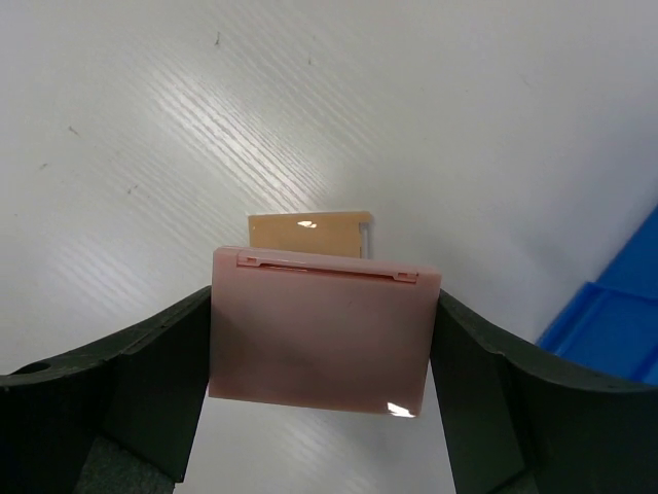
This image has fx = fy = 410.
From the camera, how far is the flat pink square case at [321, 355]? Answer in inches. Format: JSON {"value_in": 5.0}
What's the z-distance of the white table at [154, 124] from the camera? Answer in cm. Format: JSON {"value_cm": 22.5}
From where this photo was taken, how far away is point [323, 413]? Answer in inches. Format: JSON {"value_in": 9.4}
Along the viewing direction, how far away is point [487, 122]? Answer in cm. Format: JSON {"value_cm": 22.7}
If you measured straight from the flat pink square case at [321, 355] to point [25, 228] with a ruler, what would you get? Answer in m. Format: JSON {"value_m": 0.207}
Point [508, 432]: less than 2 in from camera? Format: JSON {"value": false}
